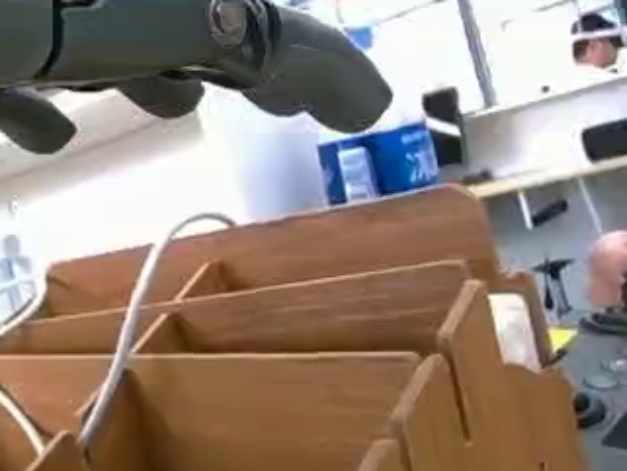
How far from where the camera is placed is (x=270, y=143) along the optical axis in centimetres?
51.6

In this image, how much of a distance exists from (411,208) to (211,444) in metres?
0.085

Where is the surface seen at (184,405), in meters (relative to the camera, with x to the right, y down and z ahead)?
(-0.036, 0.047, 0.232)

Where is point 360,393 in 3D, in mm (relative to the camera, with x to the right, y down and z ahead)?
(9, 35, 195)

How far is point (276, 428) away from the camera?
214 mm

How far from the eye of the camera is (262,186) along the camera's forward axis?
50.6 centimetres

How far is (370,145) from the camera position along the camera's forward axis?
19.13 inches

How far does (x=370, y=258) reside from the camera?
250 millimetres

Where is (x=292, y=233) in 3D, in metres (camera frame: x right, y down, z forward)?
(-0.008, -0.001, 0.264)

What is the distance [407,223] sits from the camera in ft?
0.788

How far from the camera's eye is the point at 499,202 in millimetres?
2806

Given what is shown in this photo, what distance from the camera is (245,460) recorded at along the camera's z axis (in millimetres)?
223

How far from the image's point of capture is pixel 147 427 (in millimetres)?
243
